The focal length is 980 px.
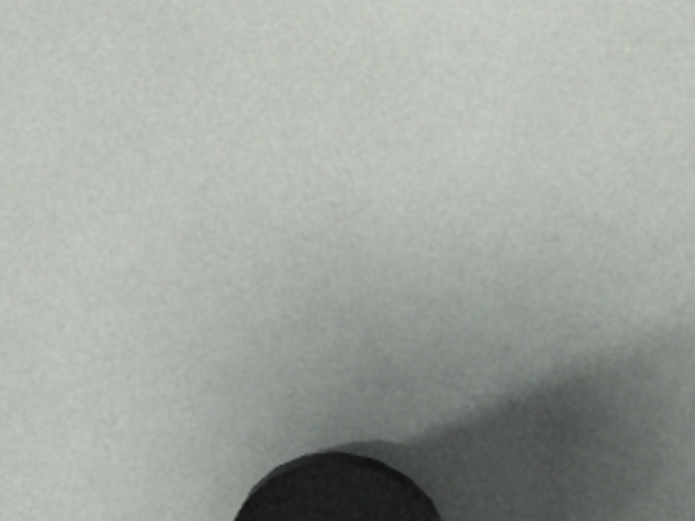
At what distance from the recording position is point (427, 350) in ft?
0.385

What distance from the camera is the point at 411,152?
11.3 cm

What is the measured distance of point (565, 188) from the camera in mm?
112

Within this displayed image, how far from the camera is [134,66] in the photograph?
0.375 ft

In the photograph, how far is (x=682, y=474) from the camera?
0.384ft

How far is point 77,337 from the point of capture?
0.121 meters

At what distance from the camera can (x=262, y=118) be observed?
114 millimetres

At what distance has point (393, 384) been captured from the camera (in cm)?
11.9

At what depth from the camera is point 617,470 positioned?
4.64 inches
